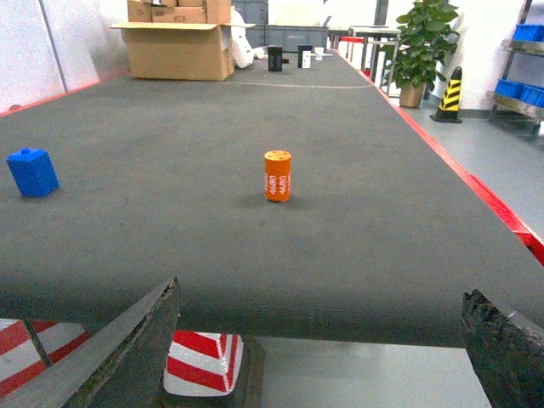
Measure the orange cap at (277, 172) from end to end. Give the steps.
Real size ≈ 9.1 cm
Opposite edges: (277, 150), (277, 201)
Apparent size = 201 - 150 = 51 px
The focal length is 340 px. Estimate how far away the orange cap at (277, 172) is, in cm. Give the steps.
Distance from the camera = focal length * real size / apparent size = 340 * 9.1 / 51 = 60.7 cm
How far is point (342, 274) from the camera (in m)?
0.444
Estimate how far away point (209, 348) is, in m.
0.961
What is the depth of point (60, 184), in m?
0.654
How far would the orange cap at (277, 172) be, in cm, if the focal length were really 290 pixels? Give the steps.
Distance from the camera = focal length * real size / apparent size = 290 * 9.1 / 51 = 51.7 cm
